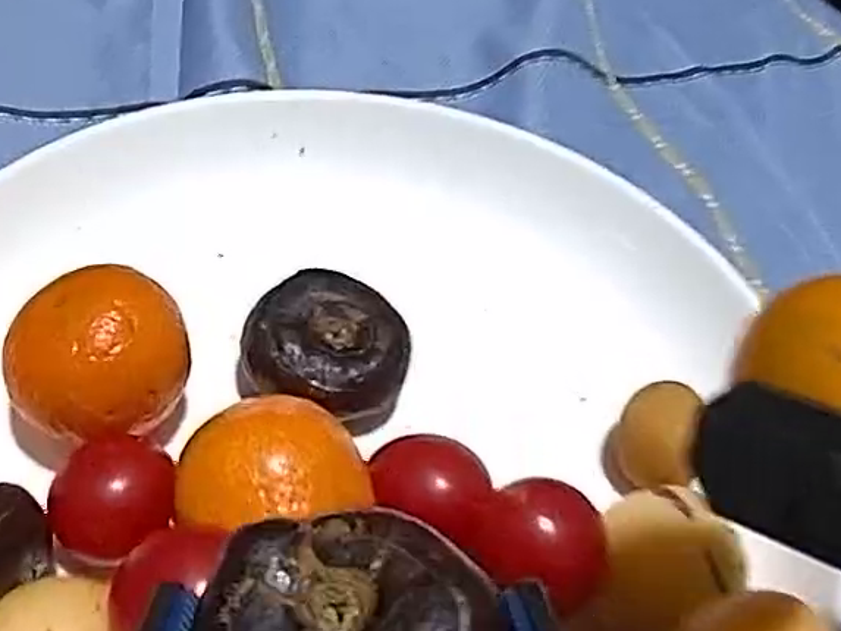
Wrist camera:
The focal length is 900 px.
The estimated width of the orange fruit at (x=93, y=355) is 4.5 cm.
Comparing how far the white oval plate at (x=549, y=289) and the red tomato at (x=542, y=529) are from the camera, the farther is the white oval plate.
